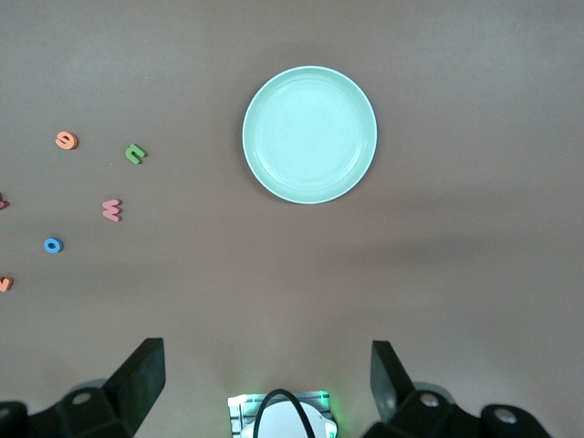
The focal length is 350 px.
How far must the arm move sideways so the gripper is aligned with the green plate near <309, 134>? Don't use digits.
four centimetres to the right
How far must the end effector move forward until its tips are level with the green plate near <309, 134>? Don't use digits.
thirty-nine centimetres
